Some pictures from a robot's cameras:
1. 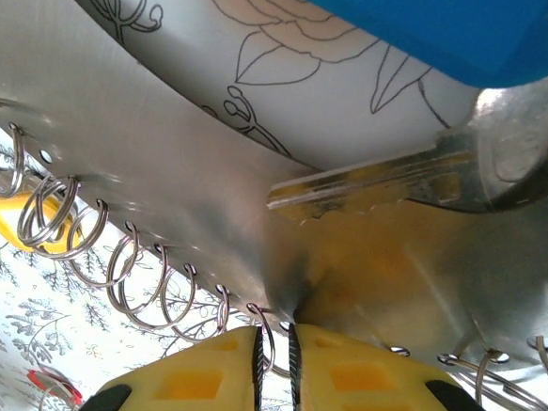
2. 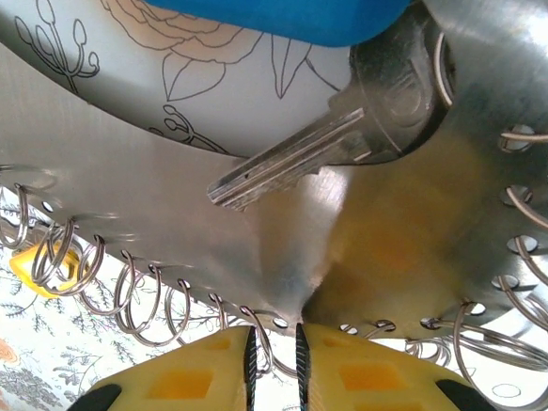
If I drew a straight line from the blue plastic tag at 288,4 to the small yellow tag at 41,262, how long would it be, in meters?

0.116 m

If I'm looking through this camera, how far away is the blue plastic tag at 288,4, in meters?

0.054 m

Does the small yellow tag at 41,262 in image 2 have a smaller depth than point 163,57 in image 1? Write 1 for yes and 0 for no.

0

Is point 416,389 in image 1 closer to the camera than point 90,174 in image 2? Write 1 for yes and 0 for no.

1

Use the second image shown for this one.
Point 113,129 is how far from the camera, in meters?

0.082 m

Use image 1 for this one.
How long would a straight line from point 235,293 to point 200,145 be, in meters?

0.046 m

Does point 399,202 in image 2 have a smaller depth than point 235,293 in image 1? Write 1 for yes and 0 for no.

1

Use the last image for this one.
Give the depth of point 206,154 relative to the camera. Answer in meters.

0.077 m

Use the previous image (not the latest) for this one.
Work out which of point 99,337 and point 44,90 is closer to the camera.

point 44,90

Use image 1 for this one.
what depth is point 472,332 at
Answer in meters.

0.079 m

